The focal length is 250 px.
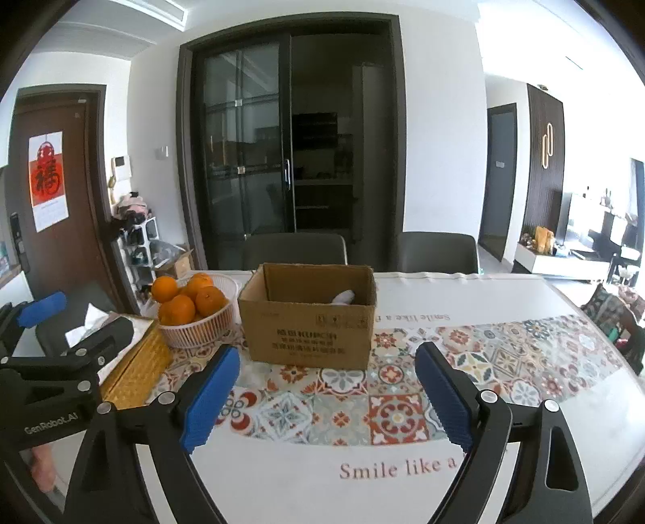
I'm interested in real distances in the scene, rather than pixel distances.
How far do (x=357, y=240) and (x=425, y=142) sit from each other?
2.914 feet

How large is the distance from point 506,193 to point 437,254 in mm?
2605

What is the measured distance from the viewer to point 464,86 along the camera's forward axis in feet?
3.502

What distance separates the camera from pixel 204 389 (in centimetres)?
8.0

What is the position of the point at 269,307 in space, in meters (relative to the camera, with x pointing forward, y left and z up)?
(0.394, 0.092, -0.049)

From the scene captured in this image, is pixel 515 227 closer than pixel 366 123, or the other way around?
pixel 366 123

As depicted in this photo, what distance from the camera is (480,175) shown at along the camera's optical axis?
1339 millimetres

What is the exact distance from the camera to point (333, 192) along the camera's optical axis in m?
1.821

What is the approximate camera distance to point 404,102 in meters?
1.188

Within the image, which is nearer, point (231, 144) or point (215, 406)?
point (215, 406)

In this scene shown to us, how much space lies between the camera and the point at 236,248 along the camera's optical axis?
1.827 meters

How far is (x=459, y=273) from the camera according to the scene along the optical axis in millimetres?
797

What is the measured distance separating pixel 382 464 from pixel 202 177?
192.5cm

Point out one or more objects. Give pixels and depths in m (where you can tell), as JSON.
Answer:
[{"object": "tabletop", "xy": [503, 294], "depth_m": 0.660}, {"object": "dark-framed glass sliding door", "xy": [250, 141]}, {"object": "open cardboard box", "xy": [310, 334], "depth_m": 0.411}, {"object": "white slatted basket", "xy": [201, 330], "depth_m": 0.477}, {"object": "white tissue", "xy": [91, 320]}, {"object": "red paper decoration", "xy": [48, 173]}]

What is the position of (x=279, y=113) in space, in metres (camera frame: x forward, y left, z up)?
(1.353, 0.309, 1.080)

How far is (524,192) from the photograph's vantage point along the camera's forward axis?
2038 mm

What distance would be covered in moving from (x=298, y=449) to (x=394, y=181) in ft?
5.169

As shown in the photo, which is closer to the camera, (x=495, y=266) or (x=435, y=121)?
(x=435, y=121)
